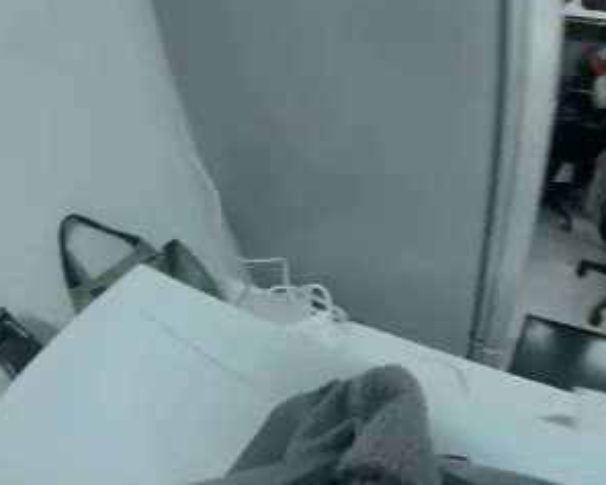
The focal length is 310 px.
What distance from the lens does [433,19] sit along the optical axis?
28.5 cm

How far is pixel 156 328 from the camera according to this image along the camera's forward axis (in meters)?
0.23

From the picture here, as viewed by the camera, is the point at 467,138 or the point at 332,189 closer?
the point at 467,138

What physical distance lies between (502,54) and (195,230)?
2.112 ft

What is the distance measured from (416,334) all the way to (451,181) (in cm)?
32.8

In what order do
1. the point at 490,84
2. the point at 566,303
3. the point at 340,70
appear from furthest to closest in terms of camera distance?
the point at 566,303
the point at 340,70
the point at 490,84

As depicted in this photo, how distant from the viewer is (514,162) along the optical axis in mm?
309

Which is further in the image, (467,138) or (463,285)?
(463,285)

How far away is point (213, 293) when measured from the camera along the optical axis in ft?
1.87

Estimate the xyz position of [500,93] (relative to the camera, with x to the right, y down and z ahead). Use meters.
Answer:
(0.203, -0.175, 0.286)

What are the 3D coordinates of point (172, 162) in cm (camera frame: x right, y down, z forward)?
(-26.9, -16.7, 65.2)

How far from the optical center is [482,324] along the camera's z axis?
17.91 inches

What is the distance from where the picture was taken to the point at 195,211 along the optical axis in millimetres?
704

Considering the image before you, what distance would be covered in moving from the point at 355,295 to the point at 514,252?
1.015ft

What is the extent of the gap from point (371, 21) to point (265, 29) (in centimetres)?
14.5

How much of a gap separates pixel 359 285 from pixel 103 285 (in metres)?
0.44

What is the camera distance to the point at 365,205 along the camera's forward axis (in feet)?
1.52

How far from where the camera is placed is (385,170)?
16.32 inches

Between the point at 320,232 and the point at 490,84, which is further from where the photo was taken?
the point at 320,232

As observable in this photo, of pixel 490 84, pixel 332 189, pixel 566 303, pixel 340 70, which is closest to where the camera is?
pixel 490 84

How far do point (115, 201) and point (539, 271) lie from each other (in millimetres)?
1776

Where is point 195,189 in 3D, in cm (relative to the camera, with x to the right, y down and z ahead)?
(-23.5, -11.8, 69.7)

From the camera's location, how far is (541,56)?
23.7 centimetres
